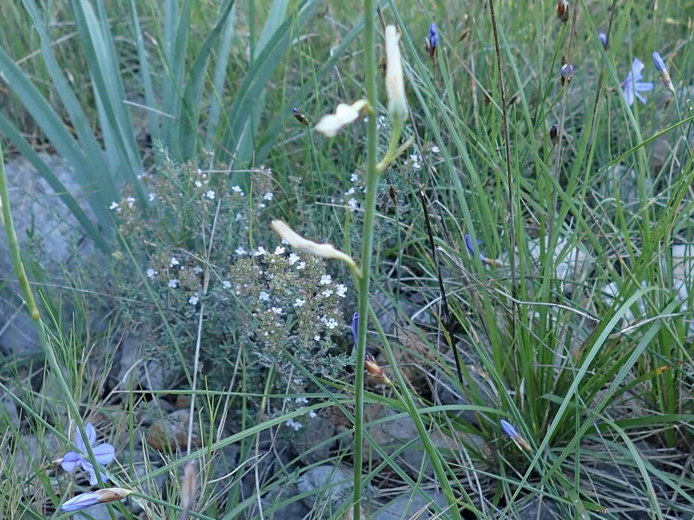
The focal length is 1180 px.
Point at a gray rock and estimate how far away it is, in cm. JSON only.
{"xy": [36, 243], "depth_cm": 74.4}
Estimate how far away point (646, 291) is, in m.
0.593
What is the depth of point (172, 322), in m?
0.675
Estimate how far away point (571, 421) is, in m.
0.610
